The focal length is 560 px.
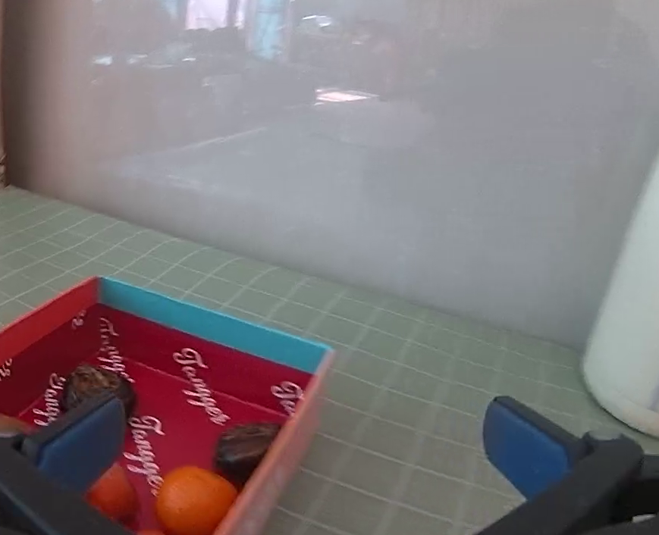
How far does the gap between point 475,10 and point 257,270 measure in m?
0.302

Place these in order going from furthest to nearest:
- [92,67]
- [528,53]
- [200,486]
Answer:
[92,67] → [528,53] → [200,486]

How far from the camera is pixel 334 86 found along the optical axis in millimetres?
500

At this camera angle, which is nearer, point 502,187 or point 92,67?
point 502,187

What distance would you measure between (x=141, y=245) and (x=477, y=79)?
1.135 ft

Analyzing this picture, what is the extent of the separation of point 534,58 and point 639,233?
6.78 inches

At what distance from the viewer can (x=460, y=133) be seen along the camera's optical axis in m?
0.471

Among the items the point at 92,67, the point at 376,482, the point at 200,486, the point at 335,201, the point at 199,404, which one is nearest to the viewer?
the point at 200,486

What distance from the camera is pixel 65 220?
56.0cm

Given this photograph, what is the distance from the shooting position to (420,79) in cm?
46.9

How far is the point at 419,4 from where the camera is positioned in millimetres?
448

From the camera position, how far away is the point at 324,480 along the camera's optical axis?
0.293m

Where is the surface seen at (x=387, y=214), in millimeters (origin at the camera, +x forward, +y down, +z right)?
(519, -49, 54)

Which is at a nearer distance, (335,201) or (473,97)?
(473,97)

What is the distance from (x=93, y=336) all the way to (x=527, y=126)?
0.375 meters

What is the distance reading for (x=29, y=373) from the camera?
0.960 ft

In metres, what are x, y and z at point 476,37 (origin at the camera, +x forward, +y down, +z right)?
(0.439, -0.194, 0.125)

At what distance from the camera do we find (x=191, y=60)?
1.788 ft

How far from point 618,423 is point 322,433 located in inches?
8.67

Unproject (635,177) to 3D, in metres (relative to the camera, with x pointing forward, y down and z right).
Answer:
(0.422, -0.075, 0.258)

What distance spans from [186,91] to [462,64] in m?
0.284

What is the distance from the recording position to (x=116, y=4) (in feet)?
1.825

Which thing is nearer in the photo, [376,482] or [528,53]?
[376,482]
